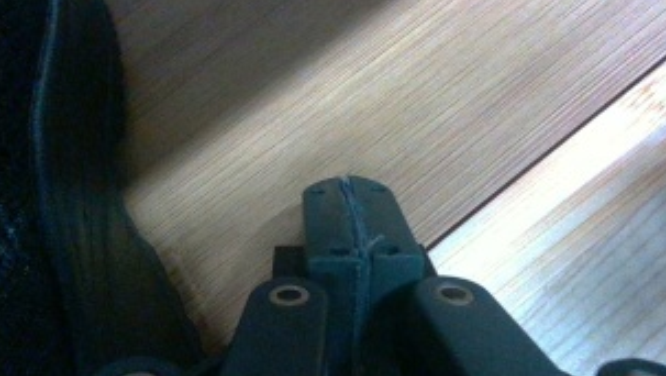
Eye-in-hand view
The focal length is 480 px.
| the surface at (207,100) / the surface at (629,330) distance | 119 millimeters |
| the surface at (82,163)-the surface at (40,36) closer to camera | The surface at (82,163) |
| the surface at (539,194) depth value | 113 millimeters |
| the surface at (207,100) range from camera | 139 millimeters |
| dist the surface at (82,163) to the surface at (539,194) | 102 millimeters |
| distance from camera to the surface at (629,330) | 102 millimeters |
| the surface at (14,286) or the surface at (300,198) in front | The surface at (14,286) |
